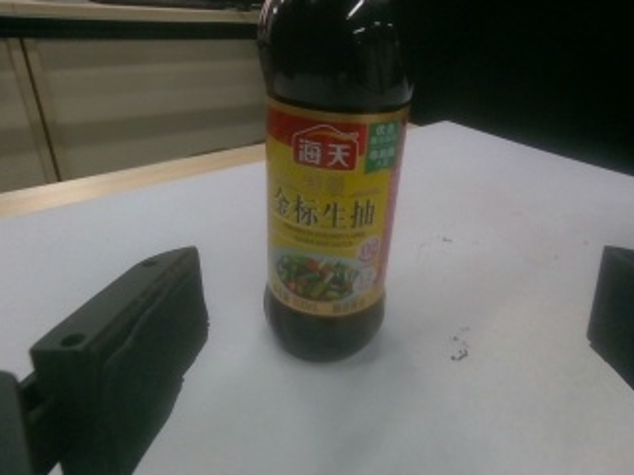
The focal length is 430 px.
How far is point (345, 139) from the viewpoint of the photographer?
163 mm

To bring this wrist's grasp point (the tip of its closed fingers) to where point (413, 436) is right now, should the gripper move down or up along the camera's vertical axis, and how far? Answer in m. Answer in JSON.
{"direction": "down", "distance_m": 0.083}

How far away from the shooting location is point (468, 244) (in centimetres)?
34.0

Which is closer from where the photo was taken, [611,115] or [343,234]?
[343,234]

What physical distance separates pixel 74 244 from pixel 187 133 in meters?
1.42

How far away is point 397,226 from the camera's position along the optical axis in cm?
36.1

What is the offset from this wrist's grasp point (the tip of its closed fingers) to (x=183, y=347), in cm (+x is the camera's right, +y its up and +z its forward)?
(-4.4, -1.3, -2.8)

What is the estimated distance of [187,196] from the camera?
389 mm

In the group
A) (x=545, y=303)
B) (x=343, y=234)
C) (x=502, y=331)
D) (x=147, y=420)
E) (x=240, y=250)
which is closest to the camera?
(x=147, y=420)

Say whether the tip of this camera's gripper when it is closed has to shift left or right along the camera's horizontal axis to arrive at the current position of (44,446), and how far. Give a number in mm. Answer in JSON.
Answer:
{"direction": "left", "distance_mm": 54}

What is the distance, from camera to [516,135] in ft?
2.14

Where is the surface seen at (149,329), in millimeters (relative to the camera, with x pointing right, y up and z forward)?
(-27, -15, 73)

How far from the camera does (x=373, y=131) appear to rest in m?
0.16

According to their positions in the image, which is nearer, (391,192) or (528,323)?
(391,192)

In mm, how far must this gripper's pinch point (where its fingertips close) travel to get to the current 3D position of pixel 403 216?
273

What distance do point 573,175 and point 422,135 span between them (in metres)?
0.20

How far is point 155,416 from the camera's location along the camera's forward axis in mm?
74

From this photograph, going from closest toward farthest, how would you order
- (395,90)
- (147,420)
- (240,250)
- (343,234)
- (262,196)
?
(147,420)
(395,90)
(343,234)
(240,250)
(262,196)

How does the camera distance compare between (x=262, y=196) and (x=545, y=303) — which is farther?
(x=262, y=196)

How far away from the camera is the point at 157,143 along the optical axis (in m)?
1.58

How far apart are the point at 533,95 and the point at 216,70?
1290 mm

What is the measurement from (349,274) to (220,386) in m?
0.09

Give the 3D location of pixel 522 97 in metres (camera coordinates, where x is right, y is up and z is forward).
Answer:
(0.312, 0.212, 0.627)

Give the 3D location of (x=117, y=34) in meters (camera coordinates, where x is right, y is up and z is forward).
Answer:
(-0.443, 0.455, 0.999)

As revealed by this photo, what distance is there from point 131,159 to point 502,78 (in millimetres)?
1296

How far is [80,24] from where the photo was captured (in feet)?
3.08
